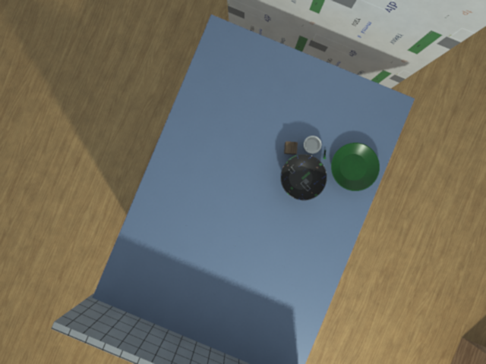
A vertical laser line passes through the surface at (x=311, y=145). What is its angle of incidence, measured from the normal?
0°
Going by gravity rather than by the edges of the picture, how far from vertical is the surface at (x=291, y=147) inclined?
90°
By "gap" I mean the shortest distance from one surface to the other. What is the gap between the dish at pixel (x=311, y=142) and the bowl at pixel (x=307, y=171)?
0.9 inches
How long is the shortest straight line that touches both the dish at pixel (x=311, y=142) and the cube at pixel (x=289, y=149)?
0.8 inches
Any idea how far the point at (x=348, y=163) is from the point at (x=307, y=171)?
5.2 inches
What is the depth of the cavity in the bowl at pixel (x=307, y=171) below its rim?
2.3 inches
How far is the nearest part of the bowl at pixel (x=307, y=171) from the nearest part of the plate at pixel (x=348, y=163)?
1.2 inches
